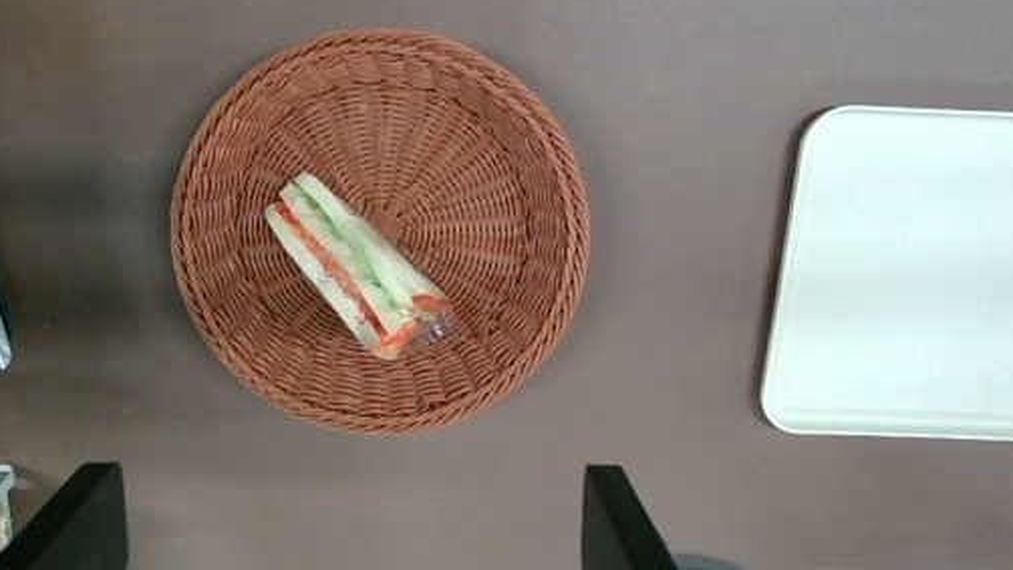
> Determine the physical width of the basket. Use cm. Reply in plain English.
Probably around 29.3 cm.
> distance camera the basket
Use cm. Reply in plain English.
The basket sits about 56.7 cm away.
